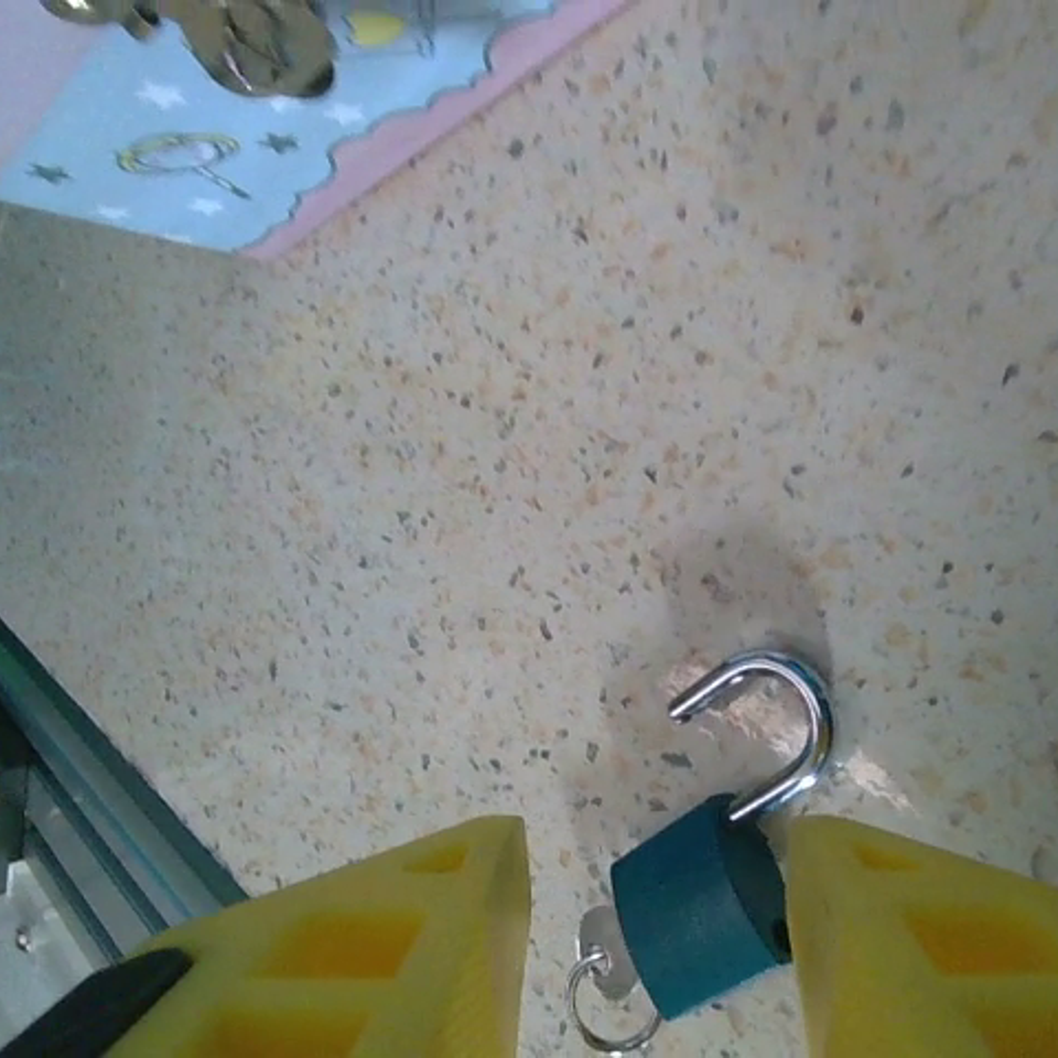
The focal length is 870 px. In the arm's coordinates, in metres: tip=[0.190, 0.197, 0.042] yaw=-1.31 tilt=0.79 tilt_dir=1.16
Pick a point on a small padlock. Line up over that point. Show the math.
Small padlock: at (697, 904)
Spot straight below the gripper: (809, 784)
Error right in the image ≈ -0.013 m
Error up in the image ≈ -0.016 m
Image right, in the arm's axes = (cos(yaw), sin(yaw)) = (cos(-1.31), sin(-1.31)) = (0.258, -0.966)
Image up, in the arm's axes = (-sin(yaw), cos(yaw)) = (0.966, 0.258)
Move = error right × image right + error up × image up = -0.013 × (0.258, -0.966) + (-0.016) × (0.966, 0.258) = (-0.019, 0.008) m
New position = tip + move = (0.190, 0.197) + (-0.019, 0.008) = (0.171, 0.205) m
Length of the move = √((-0.019)² + 0.008²) = 0.021 m
Lined up before moving (within 0.02 m)? 0.021 ≥ 0.02, so no
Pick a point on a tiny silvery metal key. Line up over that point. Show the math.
Tiny silvery metal key: at (609, 973)
Spot straight below the gripper: (809, 784)
Error right in the image ≈ -0.039 m
Error up in the image ≈ -0.039 m
Image right, in the arm's axes = (cos(yaw), sin(yaw)) = (cos(-1.31), sin(-1.31)) = (0.258, -0.966)
Image up, in the arm's axes = (-sin(yaw), cos(yaw)) = (0.966, 0.258)
Move = error right × image right + error up × image up = -0.039 × (0.258, -0.966) + (-0.039) × (0.966, 0.258) = (-0.048, 0.028) m
New position = tip + move = (0.190, 0.197) + (-0.048, 0.028) = (0.142, 0.225) m
Length of the move = √((-0.048)² + 0.028²) = 0.056 m
Lined up before moving (within 0.02 m)? 0.056 ≥ 0.02, so no
